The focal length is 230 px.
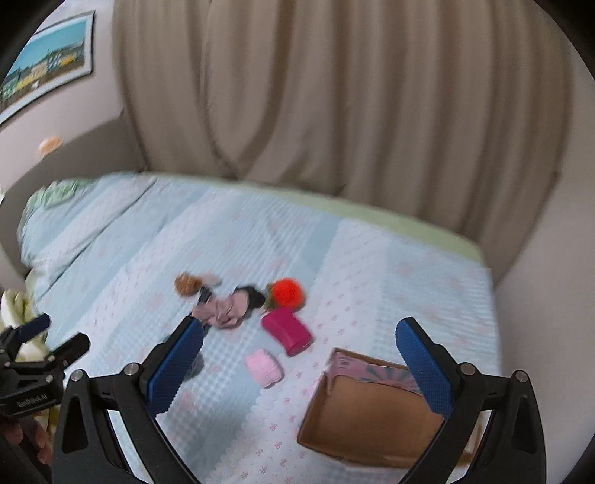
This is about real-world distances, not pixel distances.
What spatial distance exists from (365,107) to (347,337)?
674 millimetres

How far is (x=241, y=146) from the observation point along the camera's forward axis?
0.79 meters

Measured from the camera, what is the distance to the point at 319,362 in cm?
41.4

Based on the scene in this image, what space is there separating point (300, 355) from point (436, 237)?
570mm

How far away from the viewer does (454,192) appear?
663 millimetres

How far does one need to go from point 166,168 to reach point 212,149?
1.375 feet

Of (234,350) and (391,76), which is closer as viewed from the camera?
(234,350)

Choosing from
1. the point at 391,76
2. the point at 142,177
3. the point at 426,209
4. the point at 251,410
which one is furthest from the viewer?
the point at 142,177

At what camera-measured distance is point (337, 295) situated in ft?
1.71

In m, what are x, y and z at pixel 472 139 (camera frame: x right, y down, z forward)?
(0.569, -0.372, 0.505)

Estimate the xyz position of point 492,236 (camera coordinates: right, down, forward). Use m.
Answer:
(0.722, -0.065, 0.613)

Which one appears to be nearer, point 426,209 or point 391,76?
point 391,76

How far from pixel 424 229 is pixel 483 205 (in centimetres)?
29.3

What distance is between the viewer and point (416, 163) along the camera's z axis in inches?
25.89

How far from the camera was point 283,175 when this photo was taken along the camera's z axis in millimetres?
839

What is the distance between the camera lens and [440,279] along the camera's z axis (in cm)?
53.0

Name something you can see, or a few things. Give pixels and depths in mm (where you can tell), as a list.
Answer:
- wall (549, 317)
- orange pompom (285, 292): 486 mm
- magenta block (286, 331): 426 mm
- empty pink cardboard box (362, 408): 332 mm
- light pink roll (262, 366): 390 mm

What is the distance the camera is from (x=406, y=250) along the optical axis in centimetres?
60.8
